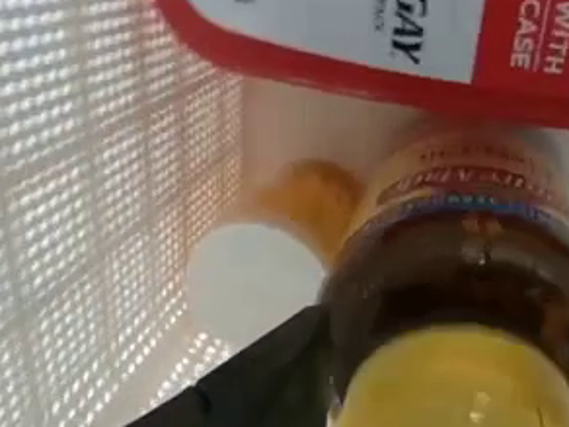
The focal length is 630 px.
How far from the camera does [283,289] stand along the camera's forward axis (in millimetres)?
179

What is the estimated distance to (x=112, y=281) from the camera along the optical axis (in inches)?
6.92

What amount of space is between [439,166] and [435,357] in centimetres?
5.4

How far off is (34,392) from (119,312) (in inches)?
1.31

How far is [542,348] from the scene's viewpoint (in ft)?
0.30

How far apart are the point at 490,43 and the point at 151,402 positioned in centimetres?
13.2

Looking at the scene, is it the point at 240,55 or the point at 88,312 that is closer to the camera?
the point at 240,55

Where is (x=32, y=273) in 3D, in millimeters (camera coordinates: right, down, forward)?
(-53, 13, 148)

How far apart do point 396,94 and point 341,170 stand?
8.6cm

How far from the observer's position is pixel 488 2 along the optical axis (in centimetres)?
11.4

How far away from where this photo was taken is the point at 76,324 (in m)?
0.17

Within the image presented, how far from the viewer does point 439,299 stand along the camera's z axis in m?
0.10

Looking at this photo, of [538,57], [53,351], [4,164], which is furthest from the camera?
[53,351]

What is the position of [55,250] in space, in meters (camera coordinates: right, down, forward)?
(-0.050, 0.009, 0.154)

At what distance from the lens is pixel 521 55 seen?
11.6 cm

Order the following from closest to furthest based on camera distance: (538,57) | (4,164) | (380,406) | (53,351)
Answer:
(380,406) < (538,57) < (4,164) < (53,351)

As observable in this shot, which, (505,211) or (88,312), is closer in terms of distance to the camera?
(505,211)

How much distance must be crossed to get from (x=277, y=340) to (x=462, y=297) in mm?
29

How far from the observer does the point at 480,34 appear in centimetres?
11.7

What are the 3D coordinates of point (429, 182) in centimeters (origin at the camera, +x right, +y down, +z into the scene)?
(2.9, -0.6, 12.2)

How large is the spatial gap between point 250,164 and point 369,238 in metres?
0.12

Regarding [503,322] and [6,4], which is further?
[6,4]

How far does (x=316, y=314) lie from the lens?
104mm
